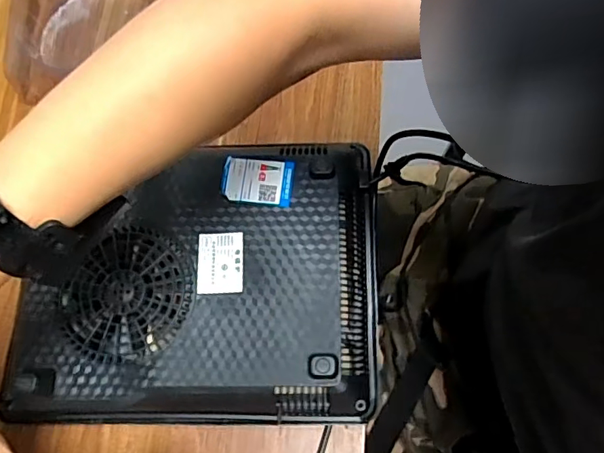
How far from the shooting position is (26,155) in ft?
0.78

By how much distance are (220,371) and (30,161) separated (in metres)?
0.25

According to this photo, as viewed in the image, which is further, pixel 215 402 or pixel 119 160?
pixel 215 402

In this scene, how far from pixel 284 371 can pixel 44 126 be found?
0.27 m

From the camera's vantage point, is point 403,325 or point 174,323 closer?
point 174,323

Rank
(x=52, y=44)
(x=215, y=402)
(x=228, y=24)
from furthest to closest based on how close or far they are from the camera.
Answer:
1. (x=52, y=44)
2. (x=215, y=402)
3. (x=228, y=24)

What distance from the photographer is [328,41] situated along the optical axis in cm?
26.3

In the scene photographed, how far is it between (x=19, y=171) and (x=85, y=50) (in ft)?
1.44

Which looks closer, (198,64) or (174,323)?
(198,64)

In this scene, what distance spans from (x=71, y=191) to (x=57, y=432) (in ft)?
1.05

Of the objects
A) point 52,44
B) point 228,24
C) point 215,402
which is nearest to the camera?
point 228,24

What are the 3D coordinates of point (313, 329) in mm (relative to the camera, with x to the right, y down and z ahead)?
(10, 89, 431)

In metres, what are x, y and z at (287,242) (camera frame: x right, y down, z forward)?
(-0.013, 0.014, 0.453)

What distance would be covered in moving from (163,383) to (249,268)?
4.71 inches

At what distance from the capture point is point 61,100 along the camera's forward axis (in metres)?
0.24

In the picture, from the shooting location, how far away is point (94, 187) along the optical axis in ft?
0.82

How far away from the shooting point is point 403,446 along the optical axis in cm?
62.8

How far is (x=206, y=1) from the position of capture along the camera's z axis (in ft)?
0.78

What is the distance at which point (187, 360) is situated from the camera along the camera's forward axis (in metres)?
0.43

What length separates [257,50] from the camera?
246 millimetres

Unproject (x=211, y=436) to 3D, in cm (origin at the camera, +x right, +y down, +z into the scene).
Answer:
(-8.3, 19.2, 46.0)

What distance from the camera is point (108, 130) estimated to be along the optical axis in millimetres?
241

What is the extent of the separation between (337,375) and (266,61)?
0.874 ft
